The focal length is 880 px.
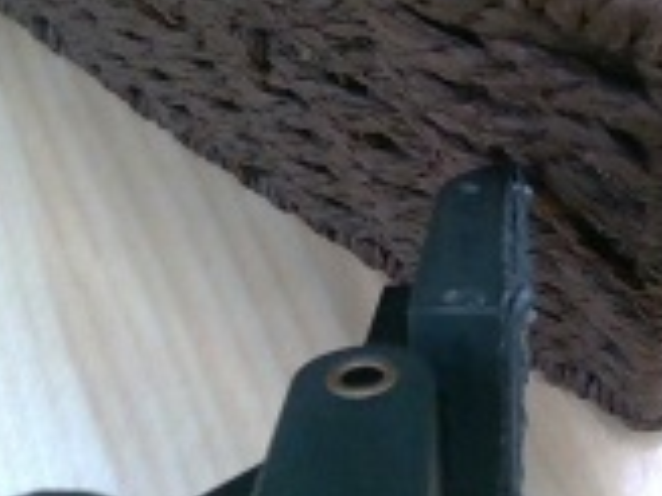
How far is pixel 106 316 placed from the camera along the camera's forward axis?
21.0cm

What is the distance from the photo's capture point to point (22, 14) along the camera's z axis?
24.6cm

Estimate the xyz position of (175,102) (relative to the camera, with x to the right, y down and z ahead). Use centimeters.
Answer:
(-3.3, -3.3, 20.6)

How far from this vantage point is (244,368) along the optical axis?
194 mm

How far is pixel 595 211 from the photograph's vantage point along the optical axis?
93 mm

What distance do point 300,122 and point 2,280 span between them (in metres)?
0.094

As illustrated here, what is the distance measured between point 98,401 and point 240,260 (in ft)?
0.132

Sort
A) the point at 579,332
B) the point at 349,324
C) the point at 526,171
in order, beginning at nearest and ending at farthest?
the point at 526,171 < the point at 579,332 < the point at 349,324

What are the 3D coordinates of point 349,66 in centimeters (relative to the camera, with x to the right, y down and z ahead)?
(0.3, -2.4, 11.8)

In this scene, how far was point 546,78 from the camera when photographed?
0.083m

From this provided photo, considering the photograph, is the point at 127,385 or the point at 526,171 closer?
the point at 526,171

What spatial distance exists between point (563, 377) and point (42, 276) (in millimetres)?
121

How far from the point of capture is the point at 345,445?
6.4 centimetres

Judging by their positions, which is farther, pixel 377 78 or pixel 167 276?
pixel 167 276

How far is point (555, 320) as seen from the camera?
0.145 m

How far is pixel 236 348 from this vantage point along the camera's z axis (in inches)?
7.77

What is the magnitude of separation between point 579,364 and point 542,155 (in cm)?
7.4

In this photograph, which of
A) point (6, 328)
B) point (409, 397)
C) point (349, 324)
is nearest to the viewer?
point (409, 397)

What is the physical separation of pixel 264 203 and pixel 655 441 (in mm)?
103

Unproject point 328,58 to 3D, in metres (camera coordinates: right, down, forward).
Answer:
(0.000, -0.026, 0.122)

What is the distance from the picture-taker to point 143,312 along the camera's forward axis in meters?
0.208

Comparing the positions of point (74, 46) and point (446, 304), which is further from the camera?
point (74, 46)

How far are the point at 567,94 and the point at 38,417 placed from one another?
15.4 centimetres
